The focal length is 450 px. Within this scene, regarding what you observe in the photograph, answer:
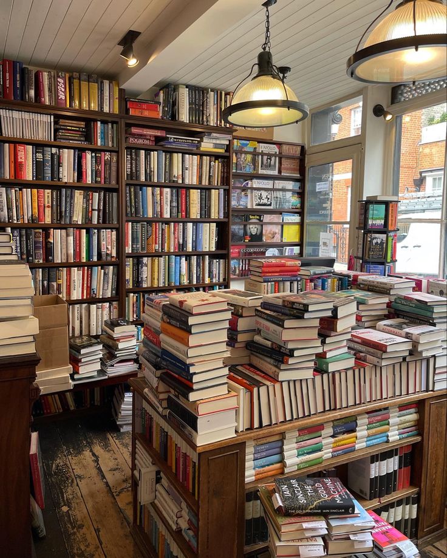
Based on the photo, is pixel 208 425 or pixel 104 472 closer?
pixel 208 425

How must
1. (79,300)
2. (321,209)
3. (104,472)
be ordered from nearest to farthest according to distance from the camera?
(104,472) → (79,300) → (321,209)

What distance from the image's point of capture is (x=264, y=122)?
2.26 meters

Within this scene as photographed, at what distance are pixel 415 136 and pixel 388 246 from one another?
1.11 metres

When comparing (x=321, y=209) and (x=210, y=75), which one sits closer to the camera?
(x=210, y=75)

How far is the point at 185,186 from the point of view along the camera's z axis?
3.99 m

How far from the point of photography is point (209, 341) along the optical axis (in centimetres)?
155

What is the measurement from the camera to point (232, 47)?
3152mm

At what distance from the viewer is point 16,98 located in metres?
3.25

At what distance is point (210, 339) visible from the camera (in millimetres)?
1552

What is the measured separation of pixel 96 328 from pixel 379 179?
9.63 ft

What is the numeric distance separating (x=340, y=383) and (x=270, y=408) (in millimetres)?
345

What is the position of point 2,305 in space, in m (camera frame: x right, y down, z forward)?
(-0.81, 0.10, 1.64)

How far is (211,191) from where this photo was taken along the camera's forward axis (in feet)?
13.6

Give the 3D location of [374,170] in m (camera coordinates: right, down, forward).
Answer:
(1.43, -1.02, 4.27)

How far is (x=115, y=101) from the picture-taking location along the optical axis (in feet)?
11.8

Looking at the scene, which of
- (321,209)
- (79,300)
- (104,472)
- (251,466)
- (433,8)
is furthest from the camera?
(321,209)

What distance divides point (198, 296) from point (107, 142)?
240 centimetres

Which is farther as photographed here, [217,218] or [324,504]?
[217,218]

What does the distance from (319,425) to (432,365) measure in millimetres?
656

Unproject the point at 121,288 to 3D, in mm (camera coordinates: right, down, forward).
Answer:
(-851, 76, 3746)

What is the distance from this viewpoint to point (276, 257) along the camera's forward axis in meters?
4.93

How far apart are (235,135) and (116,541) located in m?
3.63
